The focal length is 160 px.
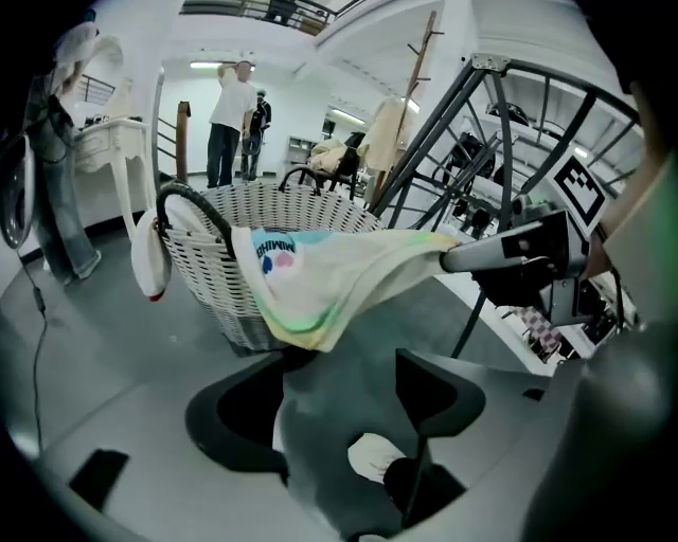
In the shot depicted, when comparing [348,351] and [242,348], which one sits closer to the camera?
[242,348]

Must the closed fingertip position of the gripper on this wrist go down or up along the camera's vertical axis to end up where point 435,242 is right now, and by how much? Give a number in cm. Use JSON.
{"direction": "up", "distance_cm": 8.3}

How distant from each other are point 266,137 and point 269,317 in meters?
4.166

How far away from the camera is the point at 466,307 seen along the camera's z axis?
0.834 meters

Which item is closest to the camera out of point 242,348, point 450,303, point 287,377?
point 242,348

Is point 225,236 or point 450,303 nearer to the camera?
point 225,236

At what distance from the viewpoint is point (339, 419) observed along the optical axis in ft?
1.053

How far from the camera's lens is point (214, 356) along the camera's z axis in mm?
359

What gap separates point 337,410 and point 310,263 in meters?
0.418

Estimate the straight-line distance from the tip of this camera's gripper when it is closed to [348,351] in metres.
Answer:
0.427

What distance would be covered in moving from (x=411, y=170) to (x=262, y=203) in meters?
0.431

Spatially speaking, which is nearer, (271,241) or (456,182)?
(271,241)

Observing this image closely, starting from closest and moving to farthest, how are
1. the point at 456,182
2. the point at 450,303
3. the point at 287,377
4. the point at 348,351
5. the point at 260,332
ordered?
the point at 260,332 → the point at 287,377 → the point at 348,351 → the point at 456,182 → the point at 450,303

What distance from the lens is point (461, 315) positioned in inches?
29.71

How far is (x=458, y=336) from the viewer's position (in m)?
0.630

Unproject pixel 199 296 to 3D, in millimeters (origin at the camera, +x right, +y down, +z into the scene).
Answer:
(-214, 37, 205)

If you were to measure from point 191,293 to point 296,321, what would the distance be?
630 millimetres

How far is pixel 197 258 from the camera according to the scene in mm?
146

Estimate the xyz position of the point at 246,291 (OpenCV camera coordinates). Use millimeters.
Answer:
(-107, 22, 175)

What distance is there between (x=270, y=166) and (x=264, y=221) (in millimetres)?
3757

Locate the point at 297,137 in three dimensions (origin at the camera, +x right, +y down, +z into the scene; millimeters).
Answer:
(-909, -3120, 2970)

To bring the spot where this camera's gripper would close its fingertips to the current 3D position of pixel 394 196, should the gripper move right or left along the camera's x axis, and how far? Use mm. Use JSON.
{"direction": "right", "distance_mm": 166}

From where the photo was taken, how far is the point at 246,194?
0.380m

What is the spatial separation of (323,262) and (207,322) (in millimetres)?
528

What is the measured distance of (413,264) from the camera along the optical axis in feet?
0.483

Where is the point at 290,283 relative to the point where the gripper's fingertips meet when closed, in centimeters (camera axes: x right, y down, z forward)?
(-4.5, -4.5, 1.8)

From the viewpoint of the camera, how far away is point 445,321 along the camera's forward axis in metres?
0.696
